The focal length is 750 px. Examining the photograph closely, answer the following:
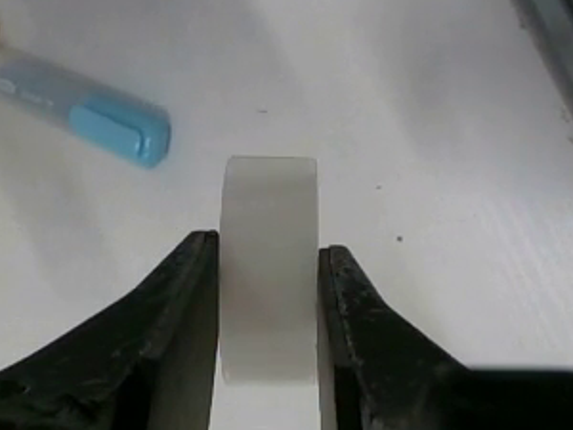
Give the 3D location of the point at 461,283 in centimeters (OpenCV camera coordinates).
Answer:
(6.7, 2.6, 28.7)

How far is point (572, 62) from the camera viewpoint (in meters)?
0.249

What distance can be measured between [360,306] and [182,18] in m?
0.239

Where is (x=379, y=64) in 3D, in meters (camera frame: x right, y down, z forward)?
(0.035, -0.057, 0.281)

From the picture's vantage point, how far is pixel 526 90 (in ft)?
0.845

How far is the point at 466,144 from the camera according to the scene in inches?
10.73

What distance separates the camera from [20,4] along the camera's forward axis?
14.23 inches

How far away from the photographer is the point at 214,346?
14.4 centimetres

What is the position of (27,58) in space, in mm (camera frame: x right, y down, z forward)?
(-128, -77, 367)

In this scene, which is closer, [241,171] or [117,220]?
[241,171]

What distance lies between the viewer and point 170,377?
98mm

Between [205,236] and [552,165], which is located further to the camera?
[552,165]

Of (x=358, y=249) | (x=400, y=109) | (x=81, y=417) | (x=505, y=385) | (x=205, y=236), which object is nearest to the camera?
(x=505, y=385)

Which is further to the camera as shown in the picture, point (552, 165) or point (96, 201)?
point (96, 201)

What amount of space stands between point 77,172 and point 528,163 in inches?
8.52

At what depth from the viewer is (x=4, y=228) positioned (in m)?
0.407

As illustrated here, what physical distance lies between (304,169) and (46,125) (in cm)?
25.0

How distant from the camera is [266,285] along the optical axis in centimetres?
14.9

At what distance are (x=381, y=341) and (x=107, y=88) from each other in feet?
0.924

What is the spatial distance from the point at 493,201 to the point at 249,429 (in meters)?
0.164

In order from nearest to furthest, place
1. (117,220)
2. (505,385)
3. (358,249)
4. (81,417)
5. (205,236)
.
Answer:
(505,385) < (81,417) < (205,236) < (358,249) < (117,220)

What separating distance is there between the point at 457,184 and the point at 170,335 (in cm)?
19.9

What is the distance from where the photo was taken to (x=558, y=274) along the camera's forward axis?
268 mm
